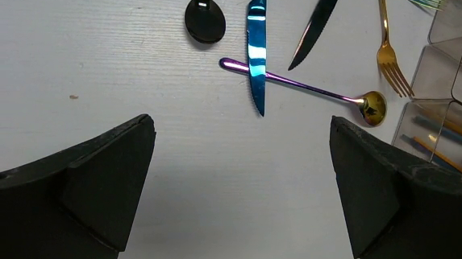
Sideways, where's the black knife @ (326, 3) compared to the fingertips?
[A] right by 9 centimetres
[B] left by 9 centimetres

A

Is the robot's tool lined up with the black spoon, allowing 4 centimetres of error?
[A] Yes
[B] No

B

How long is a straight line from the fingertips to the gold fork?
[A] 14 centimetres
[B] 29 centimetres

B

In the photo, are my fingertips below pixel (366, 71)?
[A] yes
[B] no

A

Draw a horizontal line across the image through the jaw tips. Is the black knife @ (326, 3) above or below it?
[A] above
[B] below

A

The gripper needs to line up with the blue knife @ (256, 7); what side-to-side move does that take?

Right by 1 centimetre.

